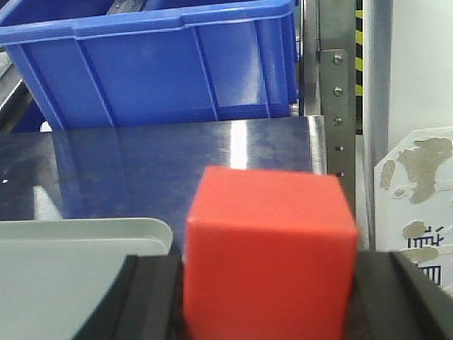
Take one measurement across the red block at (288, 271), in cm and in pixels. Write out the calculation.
Real size ≈ 3.1 cm
Opposite edges: (186, 263), (351, 276)
Size in the image = sqrt((351 - 186)^2 + (276 - 263)^2) = 166 px
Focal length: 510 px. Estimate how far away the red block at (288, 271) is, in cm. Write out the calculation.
Depth = focal length * real size / size in the image = 510 * 3.1 / 166 = 9.5 cm
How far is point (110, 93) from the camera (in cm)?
61.0
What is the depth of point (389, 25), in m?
0.79
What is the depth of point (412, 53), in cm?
78.9
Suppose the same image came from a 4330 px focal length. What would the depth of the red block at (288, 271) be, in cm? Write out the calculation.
Depth = focal length * real size / size in the image = 4330 * 3.1 / 166 = 80.9 cm
